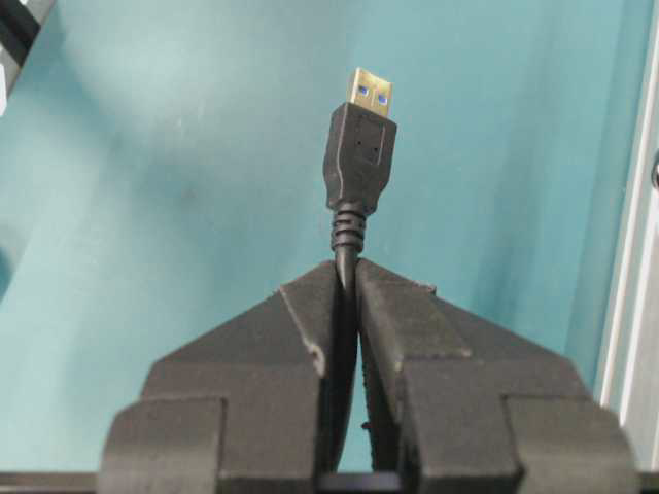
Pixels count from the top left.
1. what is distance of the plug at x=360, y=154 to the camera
133 millimeters
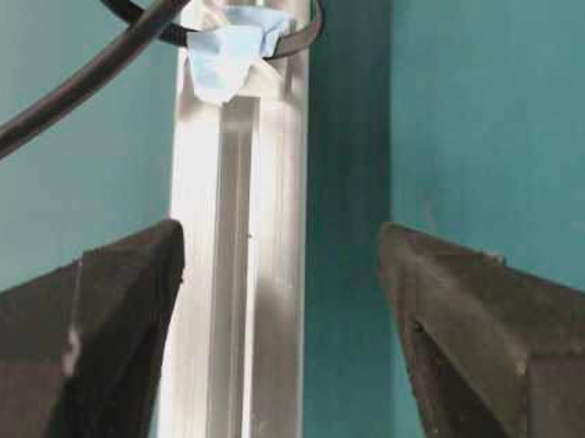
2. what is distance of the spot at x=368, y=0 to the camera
232 millimeters
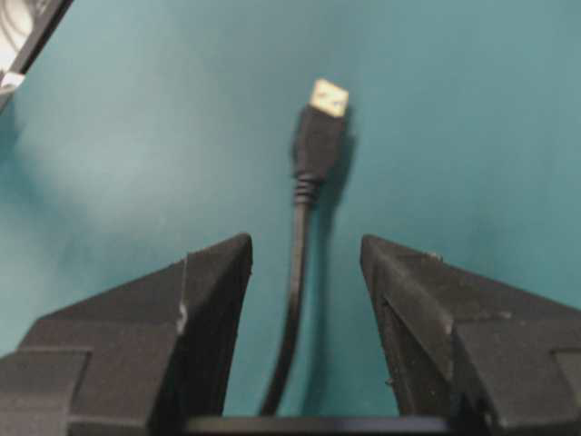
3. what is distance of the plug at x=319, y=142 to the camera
195 millimeters
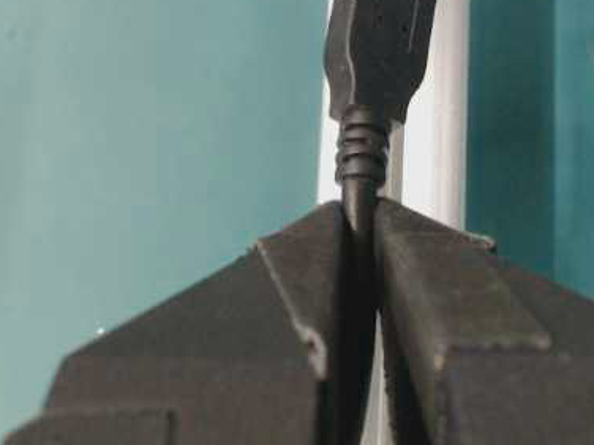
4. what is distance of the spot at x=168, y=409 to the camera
85 millimeters
